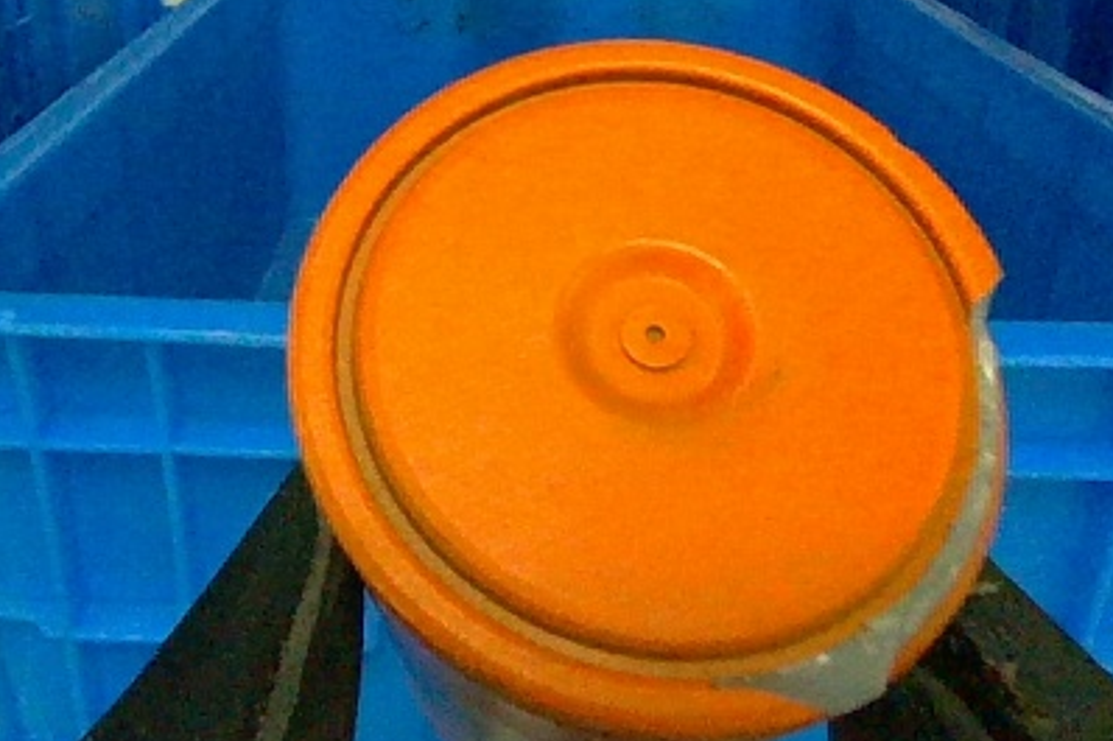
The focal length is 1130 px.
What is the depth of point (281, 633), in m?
0.065
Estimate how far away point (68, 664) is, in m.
0.240
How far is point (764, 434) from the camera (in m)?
0.063
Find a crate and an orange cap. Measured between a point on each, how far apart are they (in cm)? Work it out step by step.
Crate: at (527, 1), depth ≈ 60.4 cm
Orange cap: at (650, 362), depth ≈ 6.4 cm
Gap across the image ≈ 12.2 cm
Depth gap = 60.4 − 6.4 = 54.0 cm
Total distance = √(gap across the image² + depth gap²) = √(12.2² + 54.0²) = 55.4 cm
